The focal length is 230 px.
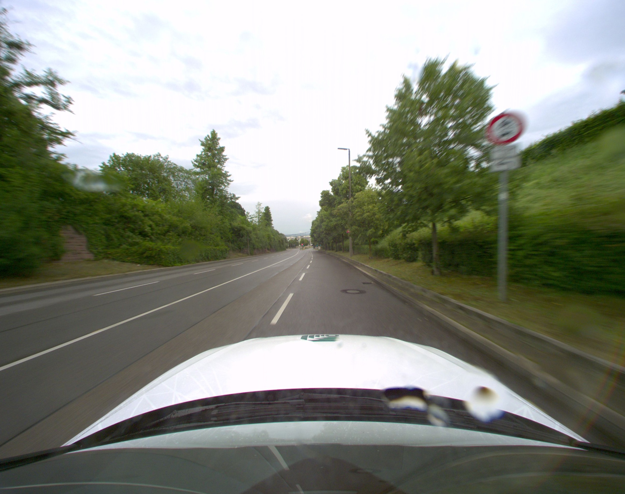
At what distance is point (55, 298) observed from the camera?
23.4ft

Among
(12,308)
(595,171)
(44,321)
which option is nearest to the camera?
(44,321)

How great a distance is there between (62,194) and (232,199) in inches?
810

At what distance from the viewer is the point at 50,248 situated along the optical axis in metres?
10.6

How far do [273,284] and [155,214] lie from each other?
14.9m

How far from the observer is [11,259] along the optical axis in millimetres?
8898

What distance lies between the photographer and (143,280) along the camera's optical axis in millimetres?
10987

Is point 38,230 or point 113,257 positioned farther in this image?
point 113,257

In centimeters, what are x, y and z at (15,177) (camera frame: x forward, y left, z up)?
(1090, 1407, 311)

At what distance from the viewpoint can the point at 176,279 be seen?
1138 centimetres

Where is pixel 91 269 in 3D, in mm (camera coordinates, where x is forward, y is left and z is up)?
(12466, 11994, -1227)

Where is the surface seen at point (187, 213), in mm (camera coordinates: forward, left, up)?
(24500, 13569, 3284)

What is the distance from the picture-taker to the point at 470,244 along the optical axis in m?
6.81

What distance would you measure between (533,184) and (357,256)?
13367mm

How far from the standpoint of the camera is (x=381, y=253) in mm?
17494

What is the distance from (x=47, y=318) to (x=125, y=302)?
5.22 ft

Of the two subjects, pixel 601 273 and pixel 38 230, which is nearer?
pixel 601 273

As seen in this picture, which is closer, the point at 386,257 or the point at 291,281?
the point at 291,281

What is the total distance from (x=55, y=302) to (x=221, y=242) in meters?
22.3

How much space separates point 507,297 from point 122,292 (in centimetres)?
1114

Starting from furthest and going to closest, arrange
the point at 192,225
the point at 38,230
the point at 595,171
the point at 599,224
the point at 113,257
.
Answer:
the point at 192,225 → the point at 113,257 → the point at 595,171 → the point at 38,230 → the point at 599,224

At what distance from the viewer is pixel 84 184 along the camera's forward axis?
601 inches

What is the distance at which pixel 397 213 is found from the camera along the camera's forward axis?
7733 mm
